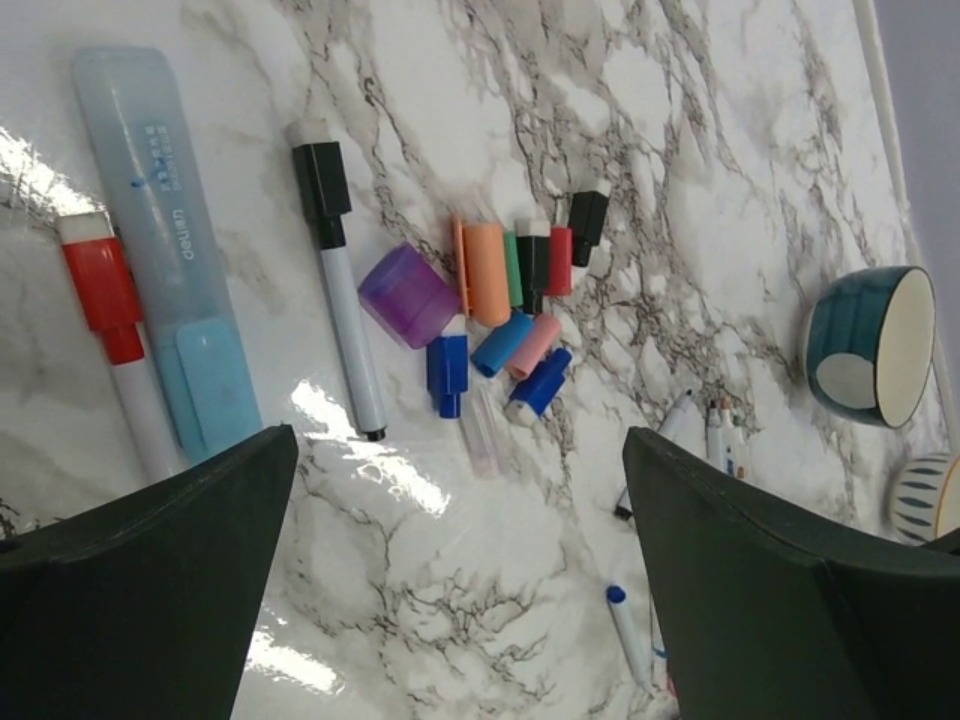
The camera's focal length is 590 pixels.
estimated width of the purple cap at 408,299: 33 mm
the red cap at 92,248 length: 41 mm
nearer to lens (the pen at 318,161 / the red cap at 92,248): the red cap
the purple cap at 408,299 distance from lens: 209 mm
